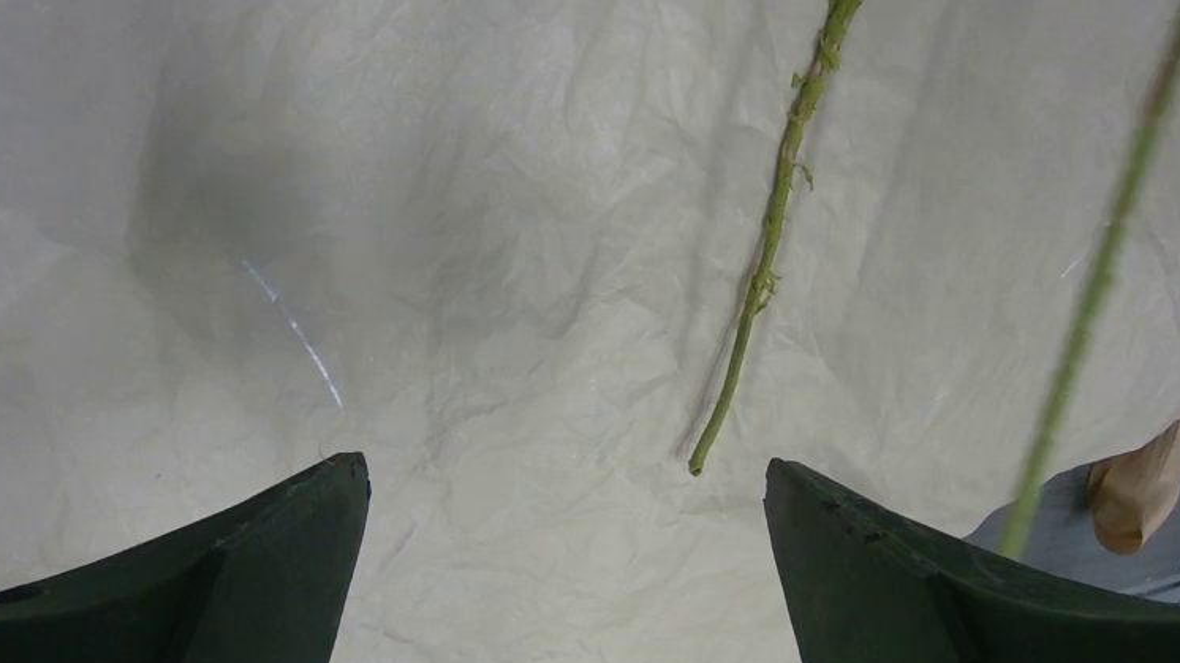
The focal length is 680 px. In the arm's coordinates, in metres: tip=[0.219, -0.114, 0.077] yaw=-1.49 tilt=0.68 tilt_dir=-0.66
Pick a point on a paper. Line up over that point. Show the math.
Paper: pixel (307, 228)
Where the gripper would land: (454, 366)
Error right in the picture ≈ -0.037 m
Error up in the picture ≈ 0.044 m
Picture right, in the arm's axes = (cos(yaw), sin(yaw)) = (cos(-1.49), sin(-1.49)) = (0.081, -0.997)
Picture up, in the arm's axes = (-sin(yaw), cos(yaw)) = (0.997, 0.081)
Move = error right · picture right + error up · picture up = -0.037 · (0.081, -0.997) + 0.044 · (0.997, 0.081) = (0.041, 0.040) m
New position = tip + move = (0.219, -0.114) + (0.041, 0.040) = (0.260, -0.074) m
Length of the move = √(0.041² + 0.040²) = 0.057 m
Lined up before moving (within 0.02 m)? 0.057 ≥ 0.02, so no
